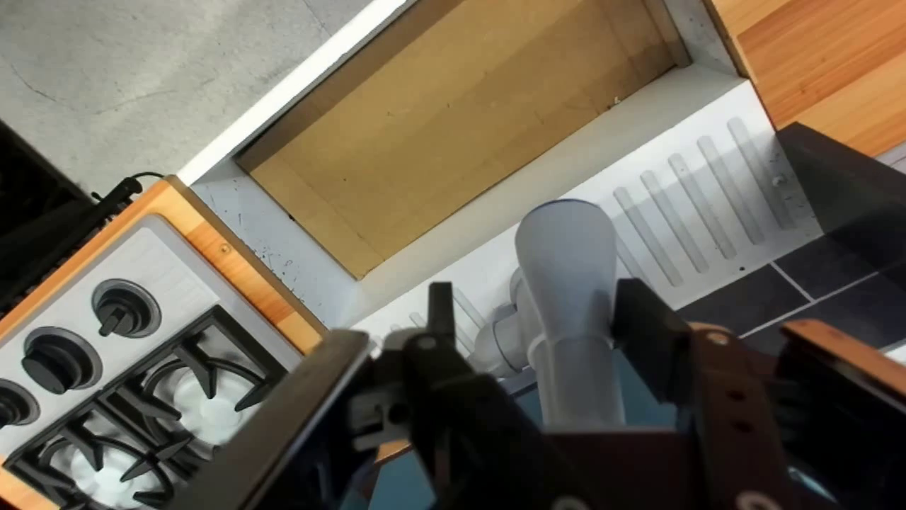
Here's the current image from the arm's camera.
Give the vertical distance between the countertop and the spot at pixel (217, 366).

35 millimeters.

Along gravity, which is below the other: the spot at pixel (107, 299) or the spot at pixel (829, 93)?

The spot at pixel (829, 93).

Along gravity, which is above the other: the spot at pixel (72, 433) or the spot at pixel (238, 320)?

The spot at pixel (72, 433).

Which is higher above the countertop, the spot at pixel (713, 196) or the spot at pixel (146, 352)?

The spot at pixel (146, 352).

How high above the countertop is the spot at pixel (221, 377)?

33 millimeters.

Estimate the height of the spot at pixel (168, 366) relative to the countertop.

39 millimeters.

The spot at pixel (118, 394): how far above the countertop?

32 millimeters.

